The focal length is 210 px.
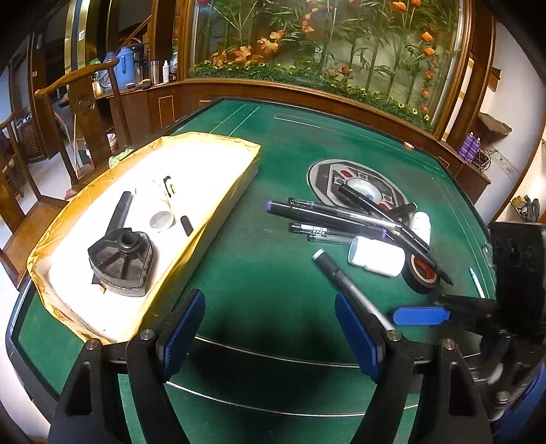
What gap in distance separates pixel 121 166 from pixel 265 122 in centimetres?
34.8

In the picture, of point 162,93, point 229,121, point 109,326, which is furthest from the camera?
point 162,93

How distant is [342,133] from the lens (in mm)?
486

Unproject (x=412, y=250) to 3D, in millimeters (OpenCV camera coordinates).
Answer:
(171, 18, 209)

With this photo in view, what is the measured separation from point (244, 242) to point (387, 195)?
258 millimetres

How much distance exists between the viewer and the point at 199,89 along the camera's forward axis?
3.508 feet

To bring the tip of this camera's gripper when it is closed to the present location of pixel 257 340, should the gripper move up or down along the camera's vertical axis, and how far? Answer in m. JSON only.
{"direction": "down", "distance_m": 0.048}

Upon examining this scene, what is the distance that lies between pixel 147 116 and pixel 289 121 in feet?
3.899

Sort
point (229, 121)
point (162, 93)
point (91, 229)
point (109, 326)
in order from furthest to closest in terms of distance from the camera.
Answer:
point (162, 93), point (229, 121), point (91, 229), point (109, 326)

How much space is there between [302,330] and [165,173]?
0.264 meters

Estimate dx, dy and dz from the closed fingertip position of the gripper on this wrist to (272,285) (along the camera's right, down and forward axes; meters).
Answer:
(0.003, 0.010, 0.056)

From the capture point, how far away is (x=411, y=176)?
1.293 feet

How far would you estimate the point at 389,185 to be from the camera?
0.342m

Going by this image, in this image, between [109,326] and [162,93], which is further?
[162,93]

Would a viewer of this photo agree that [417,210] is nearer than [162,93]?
Yes

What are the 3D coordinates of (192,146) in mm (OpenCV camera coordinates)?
(-117, -137, 284)

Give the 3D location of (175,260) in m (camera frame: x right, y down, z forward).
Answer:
(-0.064, 0.017, 0.132)

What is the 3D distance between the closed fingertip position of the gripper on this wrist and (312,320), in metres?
0.065

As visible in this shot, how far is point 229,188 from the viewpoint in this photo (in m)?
0.192

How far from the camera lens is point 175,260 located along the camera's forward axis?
0.435 ft

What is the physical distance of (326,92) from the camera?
40.57 inches

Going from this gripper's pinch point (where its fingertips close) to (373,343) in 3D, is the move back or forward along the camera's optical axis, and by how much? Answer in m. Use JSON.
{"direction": "back", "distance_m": 0.064}

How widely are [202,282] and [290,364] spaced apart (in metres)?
0.103

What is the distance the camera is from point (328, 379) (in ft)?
0.436

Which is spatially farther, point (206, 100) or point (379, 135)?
point (206, 100)

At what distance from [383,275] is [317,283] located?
83 mm

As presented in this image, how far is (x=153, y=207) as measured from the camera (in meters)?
0.189
